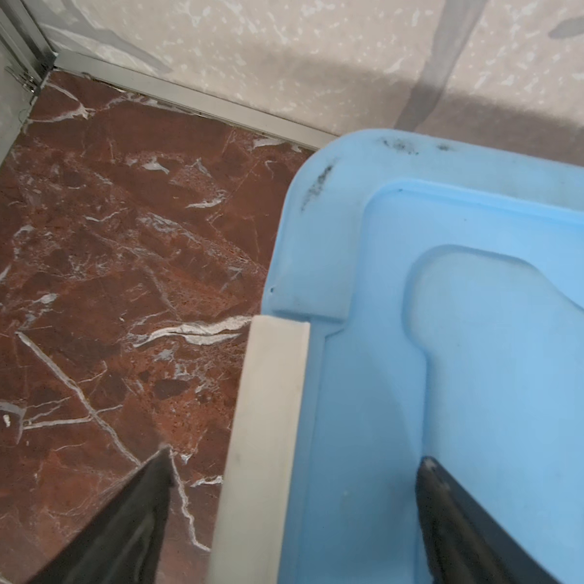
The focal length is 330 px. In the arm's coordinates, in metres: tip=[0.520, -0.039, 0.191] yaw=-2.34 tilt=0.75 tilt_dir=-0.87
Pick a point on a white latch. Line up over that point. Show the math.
White latch: pixel (266, 429)
Where the gripper would land: (289, 480)
Gap right in the image ≈ -0.007 m
Gap up in the image ≈ 0.013 m
Image right, in the arm's axes = (cos(yaw), sin(yaw)) = (cos(-2.34), sin(-2.34)) = (-0.696, -0.718)
Image up, in the arm's axes = (-sin(yaw), cos(yaw)) = (0.718, -0.696)
Move = gap right × image right + gap up × image up = -0.007 × (-0.696, -0.718) + 0.013 × (0.718, -0.696) = (0.014, -0.004) m
Goal = tip + move = (0.520, -0.039) + (0.014, -0.004) = (0.534, -0.043) m
Distance to move = √(0.014² + (-0.004)²) = 0.015 m
Lined up before moving (within 0.02 m)? 0.015 < 0.02, so yes
